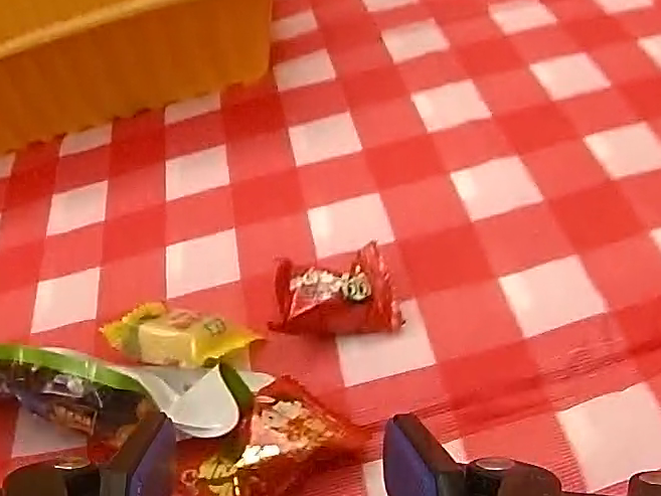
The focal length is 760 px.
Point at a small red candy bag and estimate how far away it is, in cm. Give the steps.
Position in the image: (317, 301)
Endpoints: (278, 307), (392, 284)
Size in pixels = √((392 − 278)² + (307 − 284)²) = 116 px
True size ≈ 3.7 cm
Distance = focal length × true size / size in pixels = 760 × 3.7 / 116 = 24.2 cm
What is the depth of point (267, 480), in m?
0.191
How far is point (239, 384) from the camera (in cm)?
20.9
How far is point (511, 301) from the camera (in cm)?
22.8
